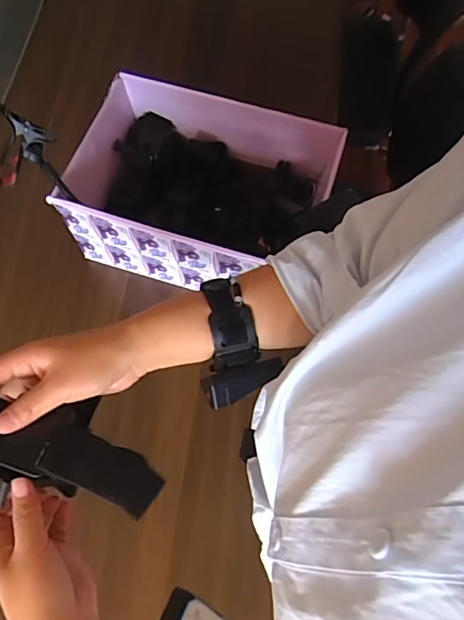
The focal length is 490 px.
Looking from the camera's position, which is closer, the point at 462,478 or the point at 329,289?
the point at 462,478

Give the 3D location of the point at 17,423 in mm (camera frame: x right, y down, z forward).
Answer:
(-156, 82, 359)

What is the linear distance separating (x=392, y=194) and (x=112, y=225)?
35.6 centimetres

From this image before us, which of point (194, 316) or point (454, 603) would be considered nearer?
point (454, 603)

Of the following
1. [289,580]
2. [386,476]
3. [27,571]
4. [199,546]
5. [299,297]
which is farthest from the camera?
[199,546]

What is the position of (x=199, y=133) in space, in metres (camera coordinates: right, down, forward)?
(-0.048, -0.257, 0.718)

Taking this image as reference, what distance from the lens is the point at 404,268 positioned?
248 millimetres

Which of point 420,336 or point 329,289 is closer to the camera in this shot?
point 420,336

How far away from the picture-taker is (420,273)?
243 millimetres

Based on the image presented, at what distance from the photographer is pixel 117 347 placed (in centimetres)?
37.7

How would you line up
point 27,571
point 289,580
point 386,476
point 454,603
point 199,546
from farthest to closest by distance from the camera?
point 199,546 > point 27,571 > point 289,580 > point 386,476 > point 454,603

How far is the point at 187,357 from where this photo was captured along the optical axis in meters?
0.409

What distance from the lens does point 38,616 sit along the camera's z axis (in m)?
0.323

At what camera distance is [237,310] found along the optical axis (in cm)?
40.0

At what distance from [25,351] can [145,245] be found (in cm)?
28.4

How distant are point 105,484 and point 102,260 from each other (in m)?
0.421

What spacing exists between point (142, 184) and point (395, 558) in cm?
58.5

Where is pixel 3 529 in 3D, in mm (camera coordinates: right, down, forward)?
(-171, 164, 370)

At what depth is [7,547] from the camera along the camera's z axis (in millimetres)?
359

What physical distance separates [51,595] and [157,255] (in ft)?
1.343

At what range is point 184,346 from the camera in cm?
39.8

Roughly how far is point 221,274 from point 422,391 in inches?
17.12

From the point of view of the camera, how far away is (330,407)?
272mm
